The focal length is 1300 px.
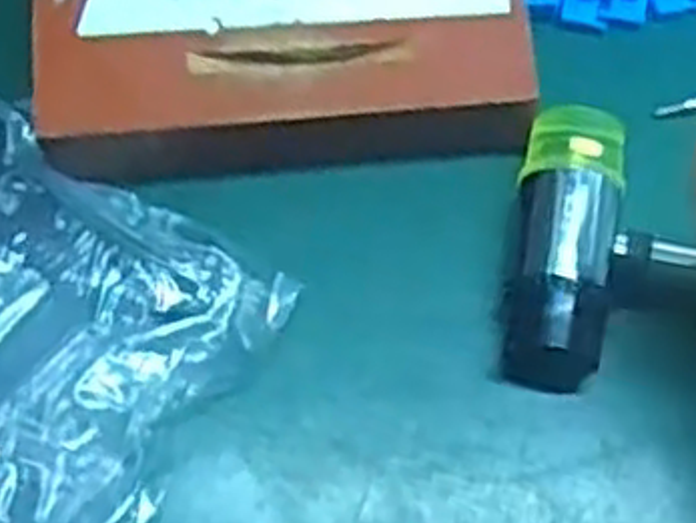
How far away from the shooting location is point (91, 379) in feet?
1.17

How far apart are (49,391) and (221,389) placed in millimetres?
47

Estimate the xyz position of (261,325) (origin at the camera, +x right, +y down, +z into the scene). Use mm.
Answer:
(-24, 18, 363)

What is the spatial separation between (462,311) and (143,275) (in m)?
0.09

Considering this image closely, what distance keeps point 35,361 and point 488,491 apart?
129 millimetres

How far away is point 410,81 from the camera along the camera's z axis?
1.194 feet

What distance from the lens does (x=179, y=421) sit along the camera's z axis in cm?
35.5

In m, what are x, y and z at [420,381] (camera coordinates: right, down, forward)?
(0.020, 0.033, 0.358)

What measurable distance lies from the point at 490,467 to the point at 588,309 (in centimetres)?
5.1

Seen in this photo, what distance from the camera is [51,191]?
378mm

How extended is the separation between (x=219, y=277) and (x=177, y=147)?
0.128ft

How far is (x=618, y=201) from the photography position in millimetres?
358

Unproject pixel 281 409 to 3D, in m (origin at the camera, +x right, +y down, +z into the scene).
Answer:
(-0.018, 0.041, 0.358)

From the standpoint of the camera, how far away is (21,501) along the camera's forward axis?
34.7cm

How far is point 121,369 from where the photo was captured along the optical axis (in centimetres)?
35.8

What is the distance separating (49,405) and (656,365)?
16.6 centimetres

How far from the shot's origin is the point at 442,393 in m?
0.36

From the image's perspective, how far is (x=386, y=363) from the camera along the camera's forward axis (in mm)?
360
